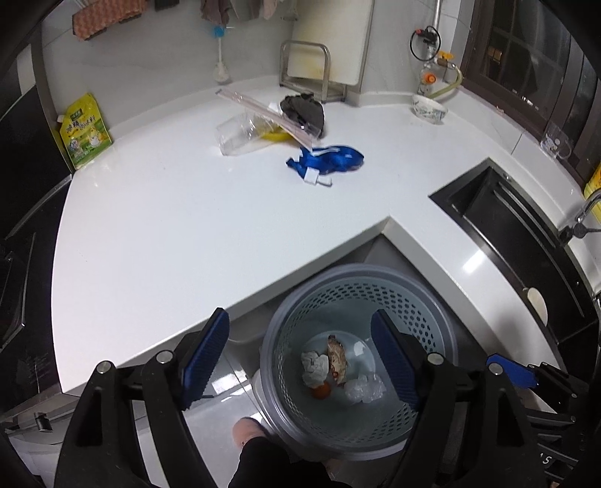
1. Which is nearest the camera out of point <498, 247> and point <470, 279>?
Point <470, 279>
2. How far does point <170, 392> lie from the point of view of this shot?
About 55 mm
3. Depth comparison between point <317, 437> and point <142, 120>: which is farther?
Point <142, 120>
4. In this picture, how far from the camera is point <406, 204>?
About 305 mm
5. What's the distance from my viewpoint to point <160, 190>?
About 296 mm
6. Can you estimate how far point <142, 120> is from point <498, 247>?
About 1095 mm
7. What's the distance between point <470, 279> and point <406, 204>?
About 141 mm
